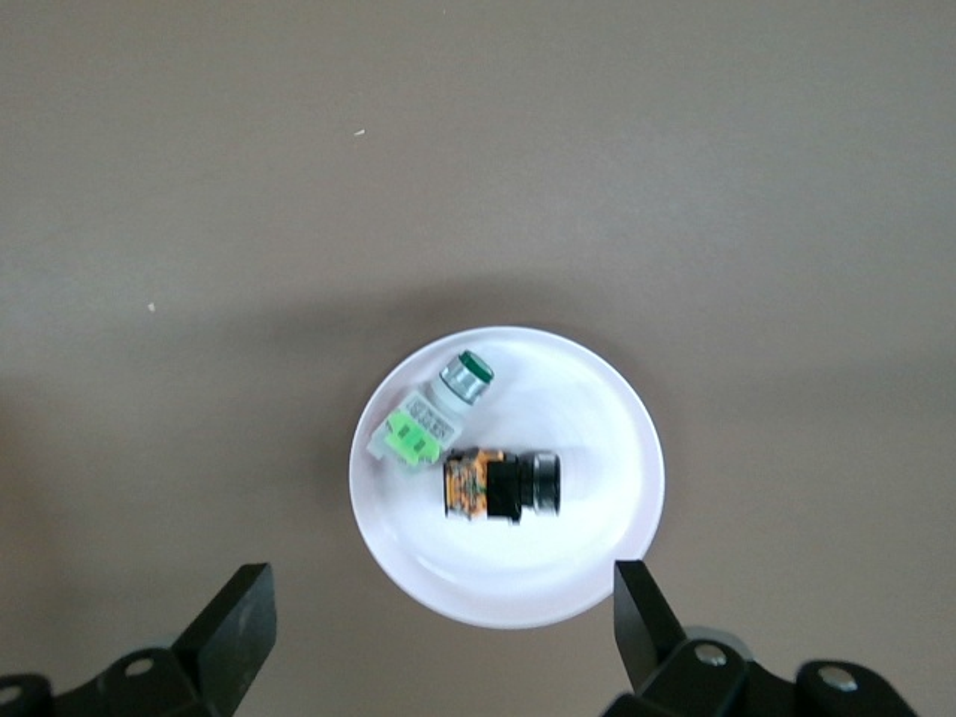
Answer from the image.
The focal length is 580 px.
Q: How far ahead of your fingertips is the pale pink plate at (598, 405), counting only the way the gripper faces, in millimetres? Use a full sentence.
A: Along where the gripper points, the separation between its tips and the pale pink plate at (598, 405) is 180 millimetres.
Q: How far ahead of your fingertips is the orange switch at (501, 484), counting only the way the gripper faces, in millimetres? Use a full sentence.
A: Along where the gripper points, the separation between its tips and the orange switch at (501, 484) is 161 millimetres.
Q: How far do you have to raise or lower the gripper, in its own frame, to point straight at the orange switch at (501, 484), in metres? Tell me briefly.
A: You'd move 0.029 metres down.
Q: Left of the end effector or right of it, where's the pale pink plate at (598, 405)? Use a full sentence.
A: Horizontally, the pale pink plate at (598, 405) is offset from the gripper to the right.
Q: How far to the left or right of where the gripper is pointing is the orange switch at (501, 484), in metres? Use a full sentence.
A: For the fingers to line up with the orange switch at (501, 484), the hand should shift 0.024 metres to the right.
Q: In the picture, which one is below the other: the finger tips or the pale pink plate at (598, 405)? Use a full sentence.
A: In the picture, the finger tips are below the pale pink plate at (598, 405).
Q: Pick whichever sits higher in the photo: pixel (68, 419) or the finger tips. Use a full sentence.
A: Pixel (68, 419) is higher in the photo.
